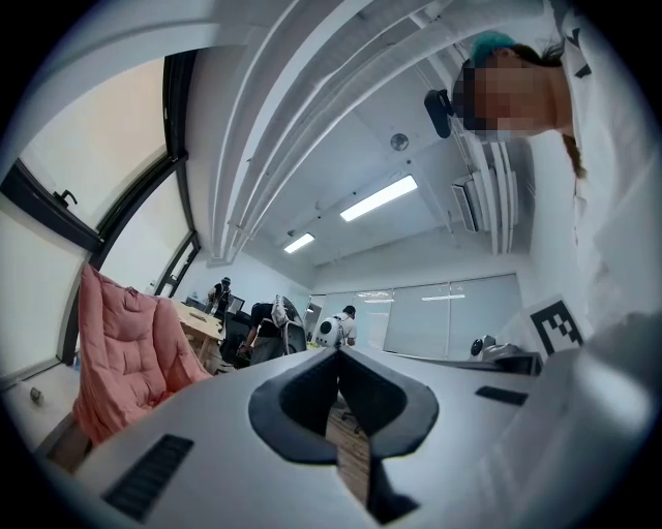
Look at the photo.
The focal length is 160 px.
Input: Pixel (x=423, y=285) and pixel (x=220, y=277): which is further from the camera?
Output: Pixel (x=220, y=277)
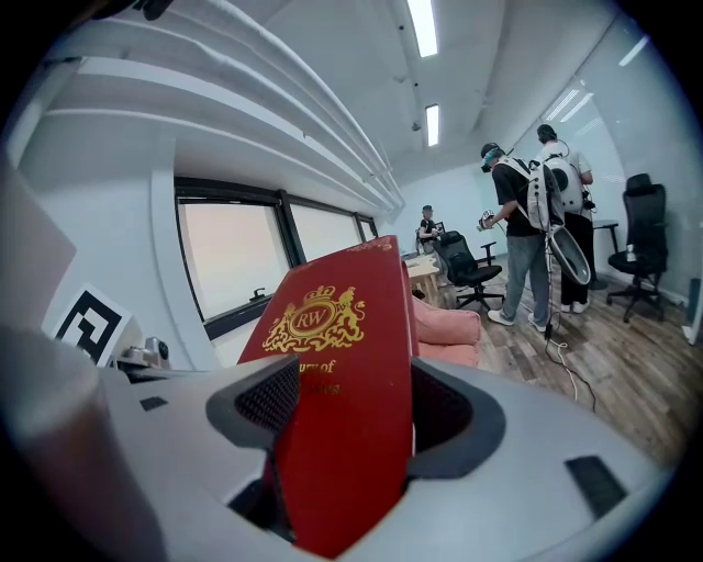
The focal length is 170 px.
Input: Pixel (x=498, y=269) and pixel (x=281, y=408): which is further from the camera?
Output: Pixel (x=498, y=269)
